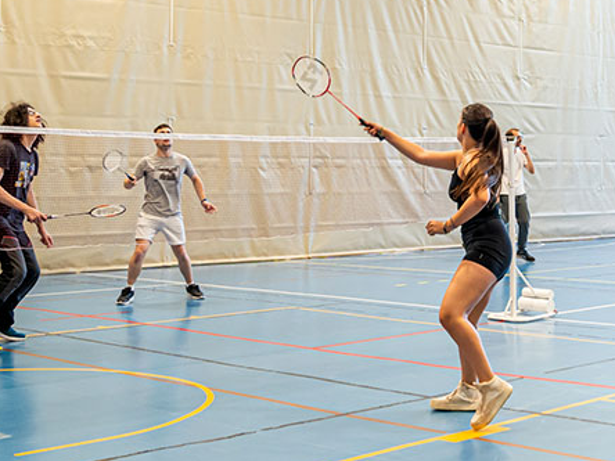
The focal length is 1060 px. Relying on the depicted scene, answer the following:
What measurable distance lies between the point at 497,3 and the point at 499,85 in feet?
5.56

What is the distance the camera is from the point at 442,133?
2022 centimetres

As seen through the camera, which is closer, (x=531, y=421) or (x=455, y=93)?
(x=531, y=421)

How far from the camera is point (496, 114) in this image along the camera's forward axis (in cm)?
2081

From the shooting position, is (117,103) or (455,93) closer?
(117,103)

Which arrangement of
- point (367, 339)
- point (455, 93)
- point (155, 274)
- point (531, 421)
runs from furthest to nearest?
point (455, 93) → point (155, 274) → point (367, 339) → point (531, 421)

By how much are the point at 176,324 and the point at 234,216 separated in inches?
278

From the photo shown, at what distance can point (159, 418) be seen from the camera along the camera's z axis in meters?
6.67

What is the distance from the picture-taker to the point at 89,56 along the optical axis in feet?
53.4

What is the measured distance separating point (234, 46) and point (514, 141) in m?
5.66

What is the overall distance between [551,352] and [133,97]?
9.78 metres

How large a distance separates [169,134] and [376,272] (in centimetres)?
479

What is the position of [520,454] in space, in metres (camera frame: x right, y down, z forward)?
(1.09, 1.15, 5.47)

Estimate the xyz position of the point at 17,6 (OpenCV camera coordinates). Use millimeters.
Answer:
(-3944, -3156, 15688)

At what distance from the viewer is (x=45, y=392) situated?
7600 millimetres

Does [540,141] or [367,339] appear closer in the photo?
[367,339]

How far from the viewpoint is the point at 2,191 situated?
946cm

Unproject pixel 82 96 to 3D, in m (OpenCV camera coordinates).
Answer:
(-3.17, -1.98, 16.23)

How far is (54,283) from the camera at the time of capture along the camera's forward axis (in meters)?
15.0

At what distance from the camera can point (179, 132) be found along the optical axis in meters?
17.4

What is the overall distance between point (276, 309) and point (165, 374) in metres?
3.71

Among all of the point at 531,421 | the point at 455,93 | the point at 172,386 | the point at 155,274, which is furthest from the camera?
the point at 455,93

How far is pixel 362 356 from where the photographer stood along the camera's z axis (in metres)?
8.62
